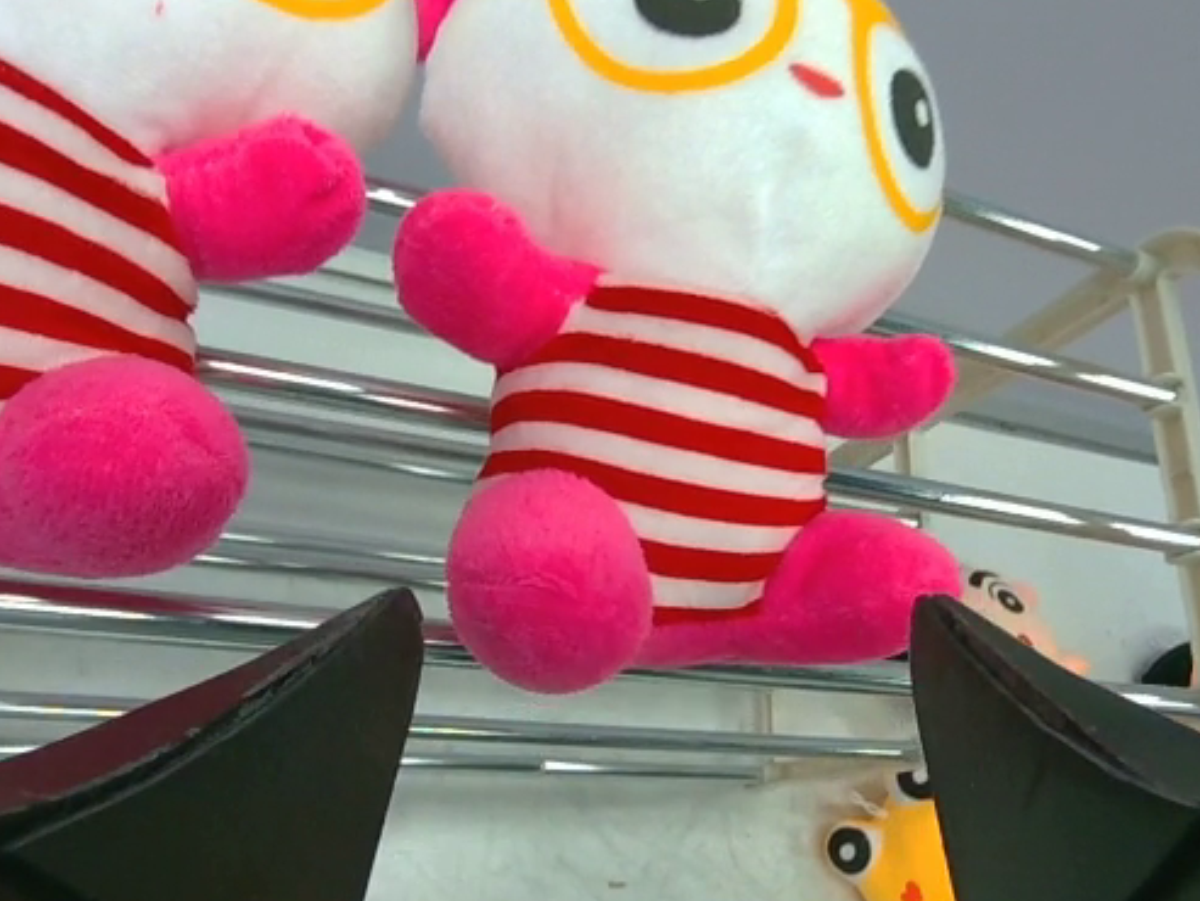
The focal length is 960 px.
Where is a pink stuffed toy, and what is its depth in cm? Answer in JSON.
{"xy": [682, 113], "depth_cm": 18.9}
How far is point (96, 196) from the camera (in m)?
0.161
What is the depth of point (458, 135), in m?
0.202
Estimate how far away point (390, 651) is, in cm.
13.5
